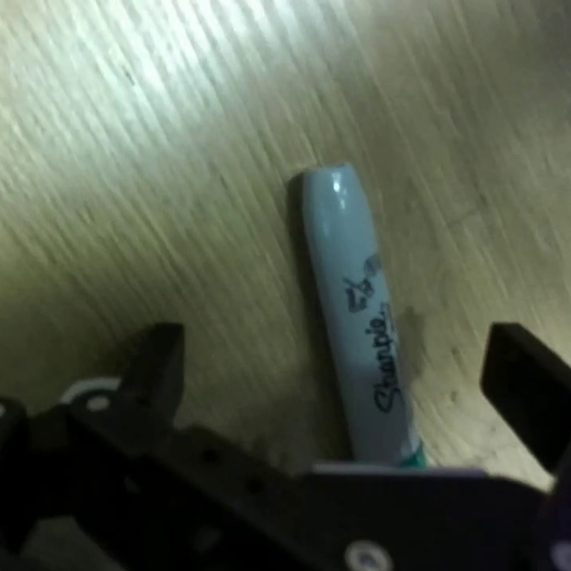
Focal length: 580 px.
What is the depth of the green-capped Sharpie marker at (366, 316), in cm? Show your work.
Real size ≈ 1.8 cm
Edge pixels: (325, 325), (391, 311)
Size in pixels = sqrt((391 - 325)^2 + (325 - 311)^2) = 67 px
Distance = focal length * real size / size in pixels = 580 * 1.8 / 67 = 15.6 cm
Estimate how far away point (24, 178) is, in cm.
13.8
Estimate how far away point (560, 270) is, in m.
0.19
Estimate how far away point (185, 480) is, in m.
0.09
